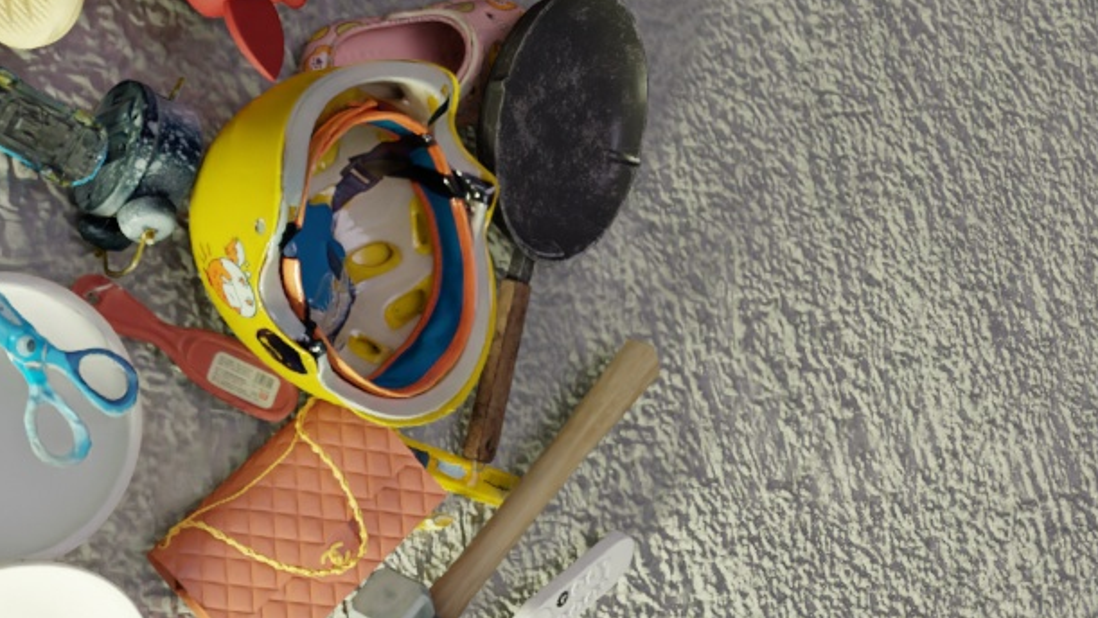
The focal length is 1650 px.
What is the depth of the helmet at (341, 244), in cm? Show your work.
Edges: (378, 61), (380, 425)
Real span parallel to the image plane ~ 23.6 cm
Span in the image = sqrt((380 - 378)**2 + (425 - 61)**2) = 364 px
Depth = focal length * real span / span in the image = 1650 * 23.6 / 364 = 107.0 cm
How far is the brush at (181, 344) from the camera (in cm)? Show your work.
Edges: (84, 275), (292, 413)
Real span parallel to the image plane ~ 16.2 cm
Span in the image = sqrt((292 - 84)**2 + (413 - 275)**2) = 250 px
Depth = focal length * real span / span in the image = 1650 * 16.2 / 250 = 106.9 cm
